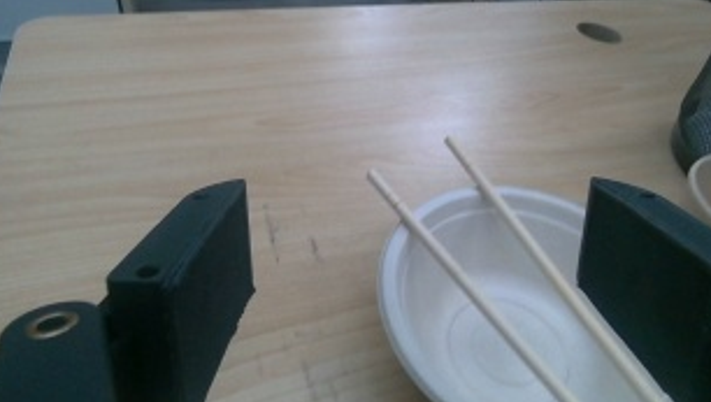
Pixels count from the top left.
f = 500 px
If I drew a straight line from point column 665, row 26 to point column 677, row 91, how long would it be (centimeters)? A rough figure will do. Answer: 17 centimeters
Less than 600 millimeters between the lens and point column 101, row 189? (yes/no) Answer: Yes
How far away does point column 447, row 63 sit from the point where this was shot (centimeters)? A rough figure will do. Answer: 44 centimeters
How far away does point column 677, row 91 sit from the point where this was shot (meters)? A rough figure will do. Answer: 0.46 meters
